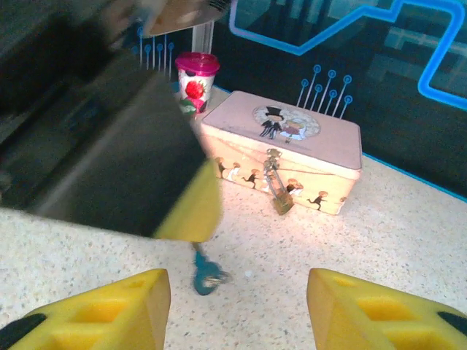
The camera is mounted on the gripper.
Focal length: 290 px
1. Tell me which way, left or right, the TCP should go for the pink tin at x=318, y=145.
right
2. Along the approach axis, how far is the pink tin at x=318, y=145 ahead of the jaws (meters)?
approximately 0.337m
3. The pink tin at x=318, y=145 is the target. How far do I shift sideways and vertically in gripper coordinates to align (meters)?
0.123m right, then 0.073m down
